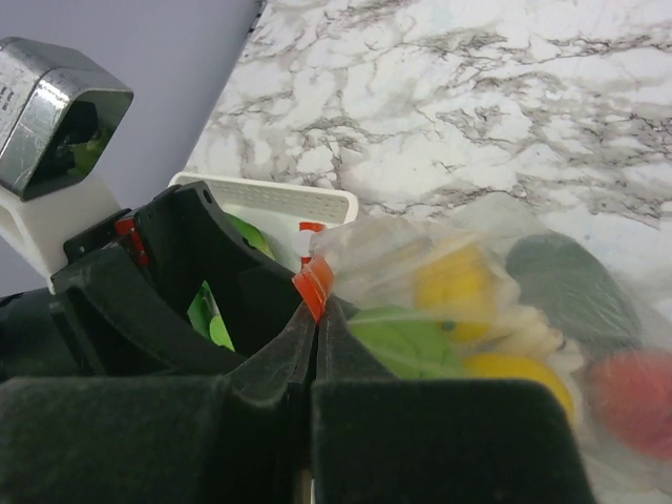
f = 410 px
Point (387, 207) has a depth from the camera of 17.4 inches.
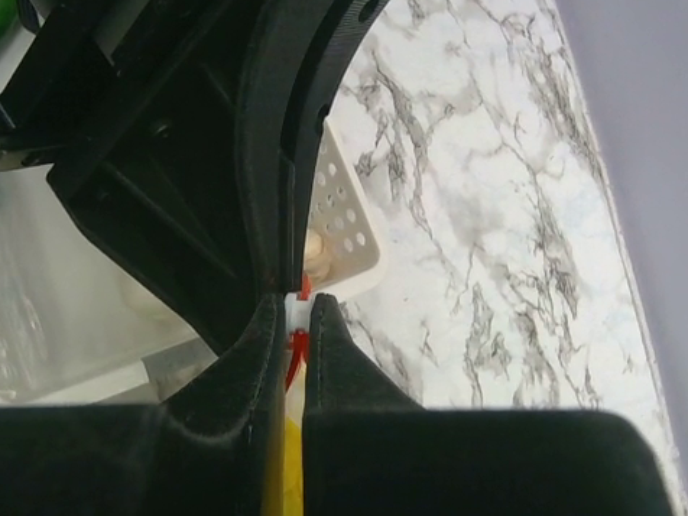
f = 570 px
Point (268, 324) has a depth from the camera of 4.7 inches.
